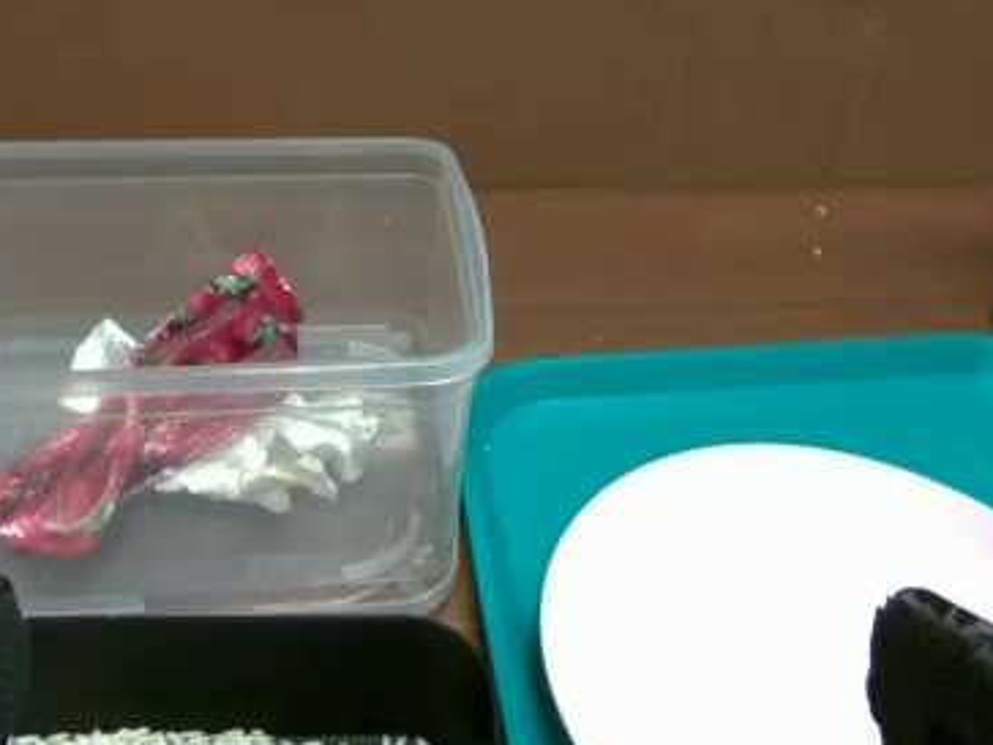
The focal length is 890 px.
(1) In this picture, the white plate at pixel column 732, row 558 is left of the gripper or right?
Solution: Easy: right.
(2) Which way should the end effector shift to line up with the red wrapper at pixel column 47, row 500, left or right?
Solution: It's left for the red wrapper at pixel column 47, row 500.
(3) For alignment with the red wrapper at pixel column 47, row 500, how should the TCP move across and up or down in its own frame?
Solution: To line the gripper up with the red wrapper at pixel column 47, row 500 in its own frame, it should move 4.9 inches left and 3.9 inches down.
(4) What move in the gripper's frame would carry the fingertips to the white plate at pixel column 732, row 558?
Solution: Shift 3.9 inches right, 5.6 inches down and 6.7 inches forward.
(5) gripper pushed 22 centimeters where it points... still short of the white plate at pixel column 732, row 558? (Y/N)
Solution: N
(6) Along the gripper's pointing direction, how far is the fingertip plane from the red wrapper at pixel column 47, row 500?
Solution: Roughly 5.8 inches.
